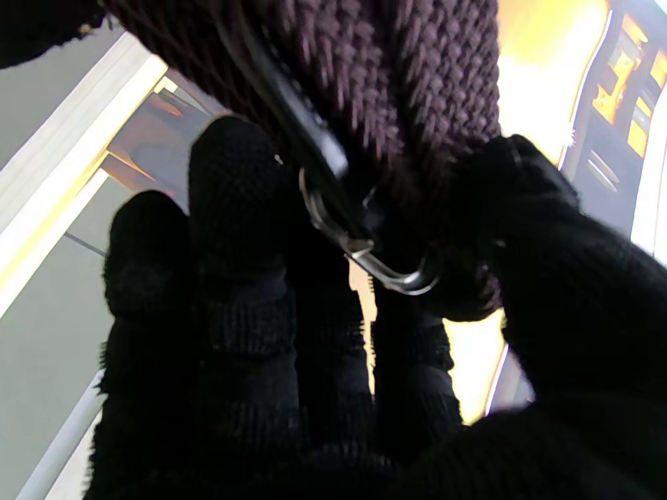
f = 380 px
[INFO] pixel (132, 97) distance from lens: 14.0 inches
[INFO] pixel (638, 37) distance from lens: 30.1 inches
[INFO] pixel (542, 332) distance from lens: 2.5 inches
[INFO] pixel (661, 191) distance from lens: 28.6 inches
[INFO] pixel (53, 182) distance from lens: 12.5 inches
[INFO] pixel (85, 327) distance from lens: 12.3 inches
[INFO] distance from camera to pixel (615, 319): 2.2 inches
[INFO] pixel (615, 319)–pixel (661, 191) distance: 34.9 inches
